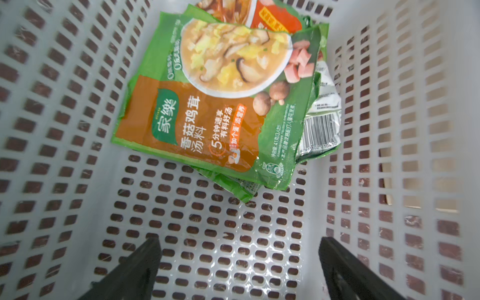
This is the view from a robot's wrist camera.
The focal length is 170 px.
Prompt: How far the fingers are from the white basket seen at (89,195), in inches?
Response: 4.9

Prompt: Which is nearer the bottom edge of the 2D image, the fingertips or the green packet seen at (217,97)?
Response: the fingertips

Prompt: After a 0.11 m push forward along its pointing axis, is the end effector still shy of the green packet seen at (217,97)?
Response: no

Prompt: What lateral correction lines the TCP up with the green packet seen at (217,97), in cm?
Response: left 1.8

